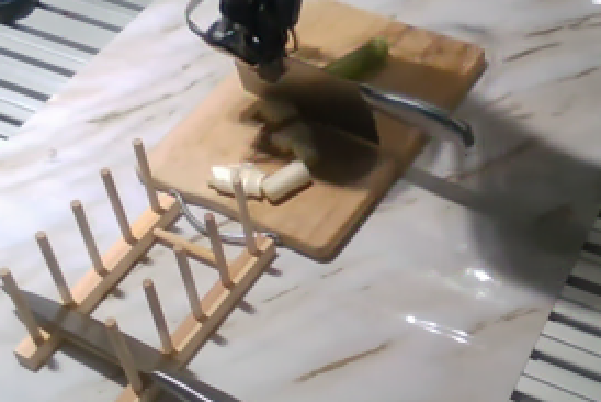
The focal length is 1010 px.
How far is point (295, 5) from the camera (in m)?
0.985
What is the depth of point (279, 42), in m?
0.998
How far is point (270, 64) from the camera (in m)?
0.996
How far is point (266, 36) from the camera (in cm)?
95.8
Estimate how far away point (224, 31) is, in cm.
92.3
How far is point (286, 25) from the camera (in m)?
0.986
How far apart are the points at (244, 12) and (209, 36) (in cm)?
3.9
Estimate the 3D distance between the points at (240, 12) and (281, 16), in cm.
5.8
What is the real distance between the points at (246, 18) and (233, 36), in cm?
2.0
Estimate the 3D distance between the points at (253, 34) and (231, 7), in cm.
4.7
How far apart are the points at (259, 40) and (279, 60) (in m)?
0.060
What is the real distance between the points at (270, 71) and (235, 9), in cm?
10.3
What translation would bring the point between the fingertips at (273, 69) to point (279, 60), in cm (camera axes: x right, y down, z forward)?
0.7, -0.8, -0.5
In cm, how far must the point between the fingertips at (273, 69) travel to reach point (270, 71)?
2.1
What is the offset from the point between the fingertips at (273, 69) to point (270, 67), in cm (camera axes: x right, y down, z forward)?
0.1, 0.2, -2.6
